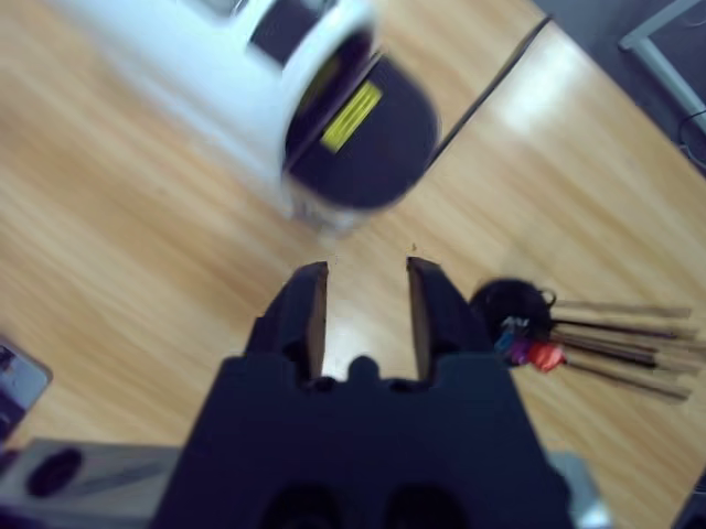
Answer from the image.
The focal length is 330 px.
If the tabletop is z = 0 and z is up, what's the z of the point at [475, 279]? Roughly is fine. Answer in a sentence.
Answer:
Measured up from the tabletop, the point at [475, 279] is at 0.00 metres.
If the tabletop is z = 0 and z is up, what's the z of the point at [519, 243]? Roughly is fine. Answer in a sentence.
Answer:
Relative to the tabletop, the height of the point at [519, 243] is 0.00 metres.
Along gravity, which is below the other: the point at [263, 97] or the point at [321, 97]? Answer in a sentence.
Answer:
The one that's lower is the point at [321, 97].
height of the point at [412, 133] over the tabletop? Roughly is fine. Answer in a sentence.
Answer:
The point at [412, 133] is 0.16 metres above the tabletop.
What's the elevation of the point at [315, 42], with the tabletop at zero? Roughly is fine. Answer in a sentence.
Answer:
Measured up from the tabletop, the point at [315, 42] is at 0.22 metres.
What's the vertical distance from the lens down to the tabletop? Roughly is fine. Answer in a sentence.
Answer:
The lens's height over the tabletop is 0.37 metres.
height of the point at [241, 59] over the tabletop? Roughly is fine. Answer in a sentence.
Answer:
Relative to the tabletop, the height of the point at [241, 59] is 0.21 metres.
